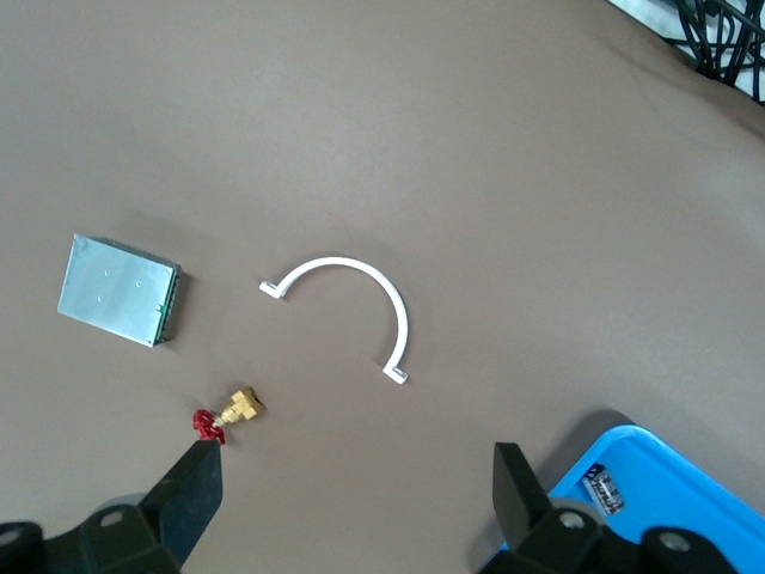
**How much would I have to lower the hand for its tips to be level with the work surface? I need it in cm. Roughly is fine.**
38 cm.

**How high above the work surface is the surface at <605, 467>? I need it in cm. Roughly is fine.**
2 cm.

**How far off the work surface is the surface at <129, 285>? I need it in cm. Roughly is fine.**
4 cm.

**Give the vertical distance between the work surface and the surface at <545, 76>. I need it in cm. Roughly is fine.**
0 cm.

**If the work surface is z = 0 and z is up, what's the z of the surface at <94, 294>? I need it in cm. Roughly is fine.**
4 cm.

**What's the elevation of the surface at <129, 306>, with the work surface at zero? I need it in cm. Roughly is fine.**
4 cm.

